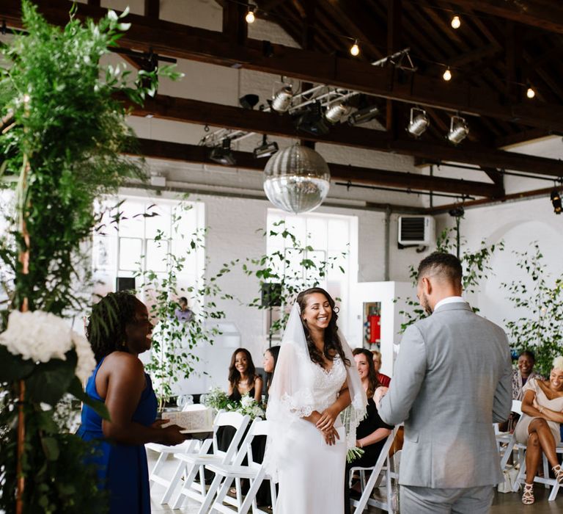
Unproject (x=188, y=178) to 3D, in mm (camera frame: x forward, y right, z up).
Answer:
(13016, -1630, 1385)

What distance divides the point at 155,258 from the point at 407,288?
4588 mm

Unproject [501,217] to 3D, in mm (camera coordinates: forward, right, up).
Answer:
(13727, 4071, 727)

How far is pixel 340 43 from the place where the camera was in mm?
13102

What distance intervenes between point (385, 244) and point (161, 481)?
30.4ft

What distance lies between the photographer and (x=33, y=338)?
1.74 metres

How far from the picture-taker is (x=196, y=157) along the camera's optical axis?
36.6ft

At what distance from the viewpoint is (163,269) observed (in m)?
12.8

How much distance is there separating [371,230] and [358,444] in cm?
952

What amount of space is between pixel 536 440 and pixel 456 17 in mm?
4274

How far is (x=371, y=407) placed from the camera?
596 centimetres

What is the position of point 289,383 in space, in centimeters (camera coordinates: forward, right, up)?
(438, 5, -75)

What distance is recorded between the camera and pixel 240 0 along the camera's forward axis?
23.2ft

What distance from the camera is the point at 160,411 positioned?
6766mm

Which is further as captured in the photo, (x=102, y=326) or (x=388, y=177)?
(x=388, y=177)

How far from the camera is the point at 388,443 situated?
5.37 m

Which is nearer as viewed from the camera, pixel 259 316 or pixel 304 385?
pixel 304 385

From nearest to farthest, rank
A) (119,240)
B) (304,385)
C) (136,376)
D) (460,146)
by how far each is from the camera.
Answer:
1. (136,376)
2. (304,385)
3. (460,146)
4. (119,240)

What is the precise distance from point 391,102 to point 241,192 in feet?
13.2

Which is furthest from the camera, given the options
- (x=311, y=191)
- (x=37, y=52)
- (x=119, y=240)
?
(x=119, y=240)

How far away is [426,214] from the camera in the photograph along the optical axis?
15.5m

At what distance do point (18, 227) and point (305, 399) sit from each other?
2.74 metres
